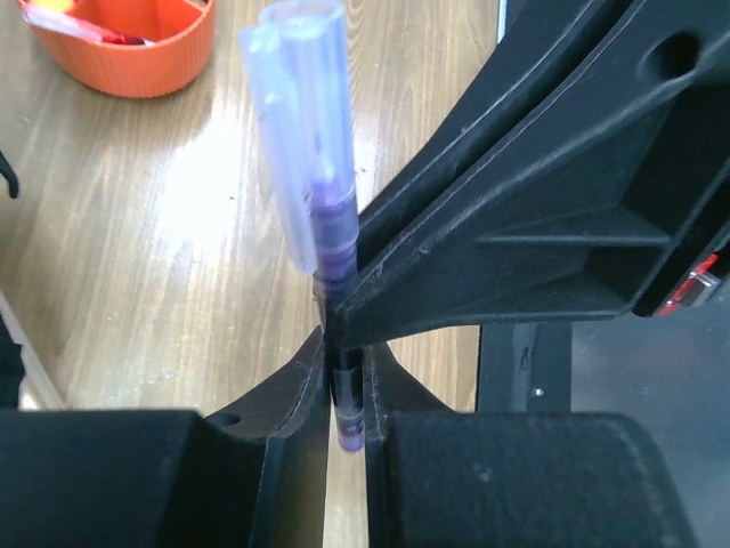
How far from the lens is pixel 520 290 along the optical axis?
0.122m

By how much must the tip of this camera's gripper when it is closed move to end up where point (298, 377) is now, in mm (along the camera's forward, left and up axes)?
(-51, 9, -3)

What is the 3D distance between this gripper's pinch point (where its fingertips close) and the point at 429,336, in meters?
0.338

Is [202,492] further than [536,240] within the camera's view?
No

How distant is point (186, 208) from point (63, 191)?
0.329ft

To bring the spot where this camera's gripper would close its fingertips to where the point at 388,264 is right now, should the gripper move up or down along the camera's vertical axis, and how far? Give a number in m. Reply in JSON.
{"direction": "up", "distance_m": 0.022}

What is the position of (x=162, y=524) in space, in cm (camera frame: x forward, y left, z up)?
(3.4, 1.6, -1.9)

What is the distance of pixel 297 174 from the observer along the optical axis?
0.273 ft

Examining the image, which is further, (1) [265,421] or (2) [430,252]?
(2) [430,252]

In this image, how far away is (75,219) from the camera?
0.381 meters

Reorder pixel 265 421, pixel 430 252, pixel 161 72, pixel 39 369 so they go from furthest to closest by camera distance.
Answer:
pixel 161 72 > pixel 39 369 > pixel 430 252 > pixel 265 421

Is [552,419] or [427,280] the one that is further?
[427,280]

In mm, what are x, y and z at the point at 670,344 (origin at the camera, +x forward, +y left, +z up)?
(588, -402, -86)

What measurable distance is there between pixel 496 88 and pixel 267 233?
0.357 m

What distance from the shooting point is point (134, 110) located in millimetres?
411

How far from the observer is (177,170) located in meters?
0.415

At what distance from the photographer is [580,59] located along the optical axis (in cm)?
9.6

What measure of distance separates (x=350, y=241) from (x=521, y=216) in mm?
40

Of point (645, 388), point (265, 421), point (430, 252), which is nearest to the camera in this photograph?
point (265, 421)

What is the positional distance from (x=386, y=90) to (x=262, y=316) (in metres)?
0.289

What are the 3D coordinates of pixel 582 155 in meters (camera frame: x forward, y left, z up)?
(0.094, -0.045, 0.026)

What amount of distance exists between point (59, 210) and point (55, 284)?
0.064m

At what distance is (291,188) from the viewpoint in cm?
8.6

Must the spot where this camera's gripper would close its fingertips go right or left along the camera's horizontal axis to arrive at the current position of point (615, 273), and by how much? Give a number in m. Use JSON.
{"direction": "right", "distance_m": 0.071}

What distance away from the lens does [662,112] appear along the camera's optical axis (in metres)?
0.091

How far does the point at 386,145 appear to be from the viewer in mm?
494
